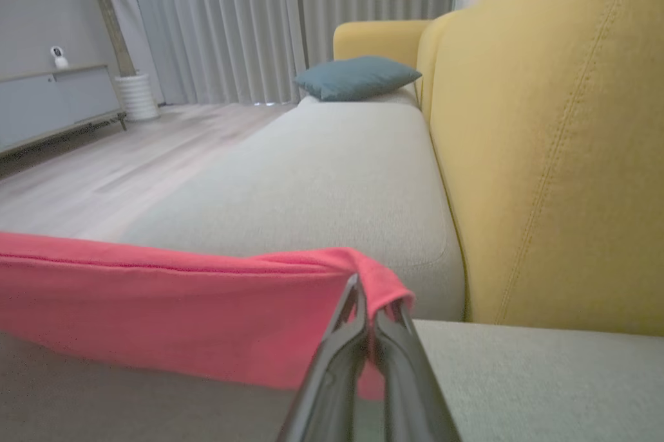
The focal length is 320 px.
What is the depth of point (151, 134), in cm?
237.4
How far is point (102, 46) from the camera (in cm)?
256.2
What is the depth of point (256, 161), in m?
0.69
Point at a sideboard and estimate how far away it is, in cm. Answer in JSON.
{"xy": [33, 109], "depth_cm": 180.7}
